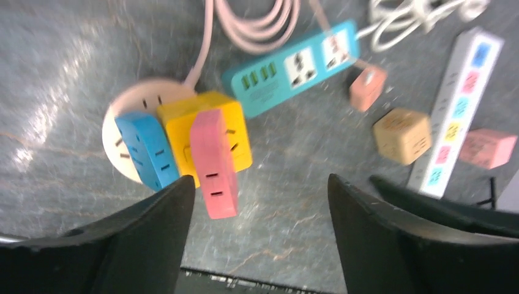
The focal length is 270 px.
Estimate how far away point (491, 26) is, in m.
0.451
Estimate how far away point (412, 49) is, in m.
0.386
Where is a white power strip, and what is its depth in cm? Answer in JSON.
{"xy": [478, 46], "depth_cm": 40.4}
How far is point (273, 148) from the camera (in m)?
0.337
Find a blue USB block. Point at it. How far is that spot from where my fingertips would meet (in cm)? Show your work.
Where the fingertips would meet: at (260, 181), depth: about 14.9 cm
Blue USB block: at (269, 79), depth: about 27.1 cm
Ahead = object depth - fingertip depth = 27.1 - 14.9 = 12.2 cm
Right of the fingertips: about 0.8 cm
Down from the fingertips: about -8.8 cm
Distance = sqrt(ahead^2 + right^2 + down^2) = sqrt(12.2^2 + 0.8^2 + (-8.8)^2) = 15.1 cm
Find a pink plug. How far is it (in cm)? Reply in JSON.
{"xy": [208, 137], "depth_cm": 14.8}
